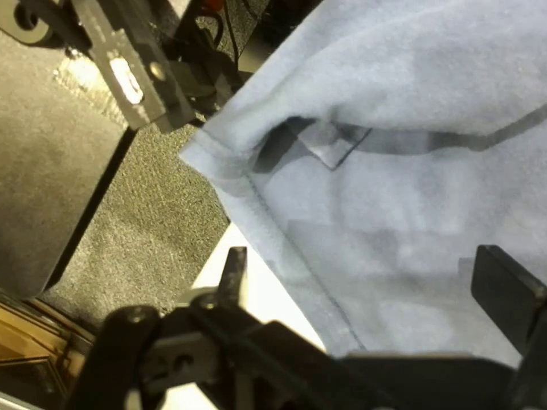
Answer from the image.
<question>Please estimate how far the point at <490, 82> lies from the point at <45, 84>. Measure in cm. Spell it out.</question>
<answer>Twenty centimetres</answer>
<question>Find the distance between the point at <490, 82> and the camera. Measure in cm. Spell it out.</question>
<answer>Fourteen centimetres</answer>
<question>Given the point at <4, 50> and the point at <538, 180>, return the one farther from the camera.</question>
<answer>The point at <4, 50></answer>
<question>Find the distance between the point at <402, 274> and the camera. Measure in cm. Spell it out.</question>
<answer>Twenty centimetres</answer>
